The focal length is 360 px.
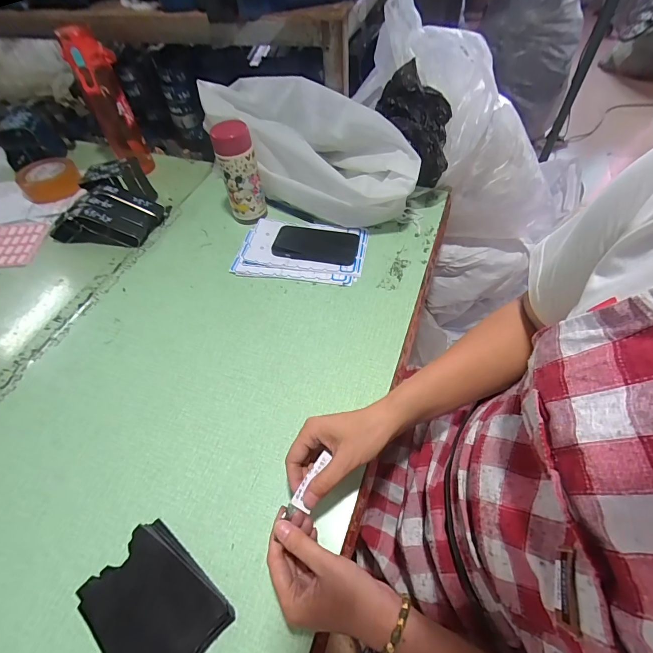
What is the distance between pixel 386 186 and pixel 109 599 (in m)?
0.627

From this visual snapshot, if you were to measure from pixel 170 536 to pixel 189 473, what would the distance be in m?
0.065

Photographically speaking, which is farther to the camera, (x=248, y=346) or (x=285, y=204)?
(x=285, y=204)

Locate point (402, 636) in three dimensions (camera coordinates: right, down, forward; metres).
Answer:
(0.059, 0.241, 0.284)

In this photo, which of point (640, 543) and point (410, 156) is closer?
point (640, 543)

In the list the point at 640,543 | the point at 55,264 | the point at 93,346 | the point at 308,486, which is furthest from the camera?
the point at 55,264

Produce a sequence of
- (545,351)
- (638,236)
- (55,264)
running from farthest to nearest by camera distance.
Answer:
1. (55,264)
2. (545,351)
3. (638,236)

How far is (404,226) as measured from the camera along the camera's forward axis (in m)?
0.664

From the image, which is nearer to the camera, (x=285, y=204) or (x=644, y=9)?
(x=285, y=204)

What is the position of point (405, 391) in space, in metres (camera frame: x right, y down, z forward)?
(0.082, 0.068, 0.378)

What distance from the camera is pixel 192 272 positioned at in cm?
61.4

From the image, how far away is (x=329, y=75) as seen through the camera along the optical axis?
616mm

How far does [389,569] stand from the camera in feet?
1.544

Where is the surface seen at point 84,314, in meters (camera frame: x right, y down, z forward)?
(-0.403, -0.020, 0.583)

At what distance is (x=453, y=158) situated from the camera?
2.173 ft

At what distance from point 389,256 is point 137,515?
0.512m

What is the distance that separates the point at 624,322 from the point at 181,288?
573 millimetres

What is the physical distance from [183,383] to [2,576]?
0.268 m

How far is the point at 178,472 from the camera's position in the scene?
1.404 ft

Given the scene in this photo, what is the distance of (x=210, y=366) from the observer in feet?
1.668

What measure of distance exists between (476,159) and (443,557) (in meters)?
0.643

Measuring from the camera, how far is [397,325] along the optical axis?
0.538 metres

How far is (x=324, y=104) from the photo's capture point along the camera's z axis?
63.4 centimetres
